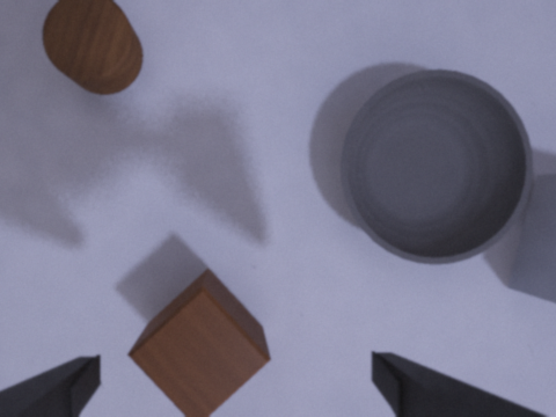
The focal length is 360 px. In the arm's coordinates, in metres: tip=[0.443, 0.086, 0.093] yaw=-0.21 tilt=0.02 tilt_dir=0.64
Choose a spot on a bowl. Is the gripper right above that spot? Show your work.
Bowl: at (437, 167)
Spot straight below the gripper: (235, 331)
Offset right in the picture ≈ 0.098 m
Offset up in the picture ≈ 0.066 m
Picture right, in the arm's axes = (cos(yaw), sin(yaw)) = (cos(-0.21), sin(-0.21)) = (0.978, -0.208)
Picture up, in the arm's axes = (-sin(yaw), cos(yaw)) = (0.208, 0.978)
Move = offset right × picture right + offset up × picture up = 0.098 × (0.978, -0.208) + 0.066 × (0.208, 0.978) = (0.110, 0.044) m
New position = tip + move = (0.443, 0.086) + (0.110, 0.044) = (0.553, 0.130) m
Length of the move = √(0.110² + 0.044²) = 0.118 m
Lined up (within 0.02 m)? 0.118 ≥ 0.02, so no
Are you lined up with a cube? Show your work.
Cube: at (202, 346)
Spot straight below the gripper: (235, 331)
Offset right in the picture ≈ -0.012 m
Offset up in the picture ≈ -0.005 m
Picture right, in the arm's axes = (cos(yaw), sin(yaw)) = (cos(-0.21), sin(-0.21)) = (0.978, -0.208)
Picture up, in the arm's axes = (-sin(yaw), cos(yaw)) = (0.208, 0.978)
Move = offset right × picture right + offset up × picture up = -0.012 × (0.978, -0.208) + (-0.005) × (0.208, 0.978) = (-0.013, -0.002) m
New position = tip + move = (0.443, 0.086) + (-0.013, -0.002) = (0.430, 0.084) m
Length of the move = √((-0.013)² + (-0.002)²) = 0.013 m
Lined up (within 0.02 m)? 0.013 < 0.02, so yes
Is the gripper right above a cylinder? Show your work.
Cylinder: at (93, 44)
Spot straight below the gripper: (235, 331)
Offset right in the picture ≈ -0.057 m
Offset up in the picture ≈ 0.116 m
Picture right, in the arm's axes = (cos(yaw), sin(yaw)) = (cos(-0.21), sin(-0.21)) = (0.978, -0.208)
Picture up, in the arm's axes = (-sin(yaw), cos(yaw)) = (0.208, 0.978)
Move = offset right × picture right + offset up × picture up = -0.057 × (0.978, -0.208) + 0.116 × (0.208, 0.978) = (-0.032, 0.125) m
New position = tip + move = (0.443, 0.086) + (-0.032, 0.125) = (0.411, 0.211) m
Length of the move = √((-0.032)² + 0.125²) = 0.129 m
Lined up (within 0.02 m)? 0.129 ≥ 0.02, so no
